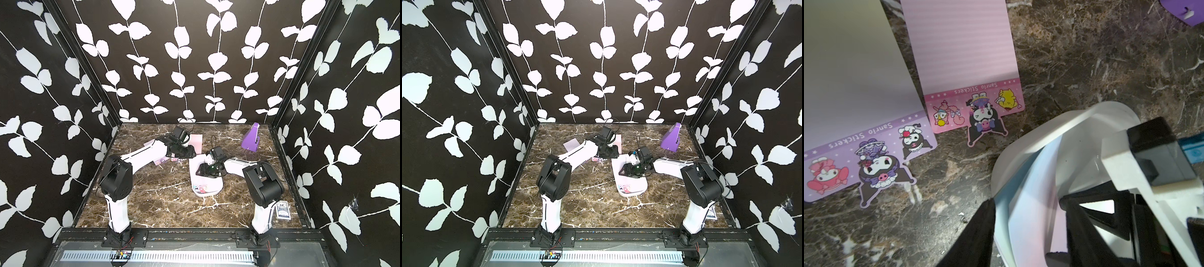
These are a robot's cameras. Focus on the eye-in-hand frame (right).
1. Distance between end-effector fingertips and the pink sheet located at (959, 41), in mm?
147 mm
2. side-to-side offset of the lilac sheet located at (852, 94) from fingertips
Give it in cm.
14 cm to the left
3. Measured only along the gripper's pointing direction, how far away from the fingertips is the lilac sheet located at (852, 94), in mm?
64 mm
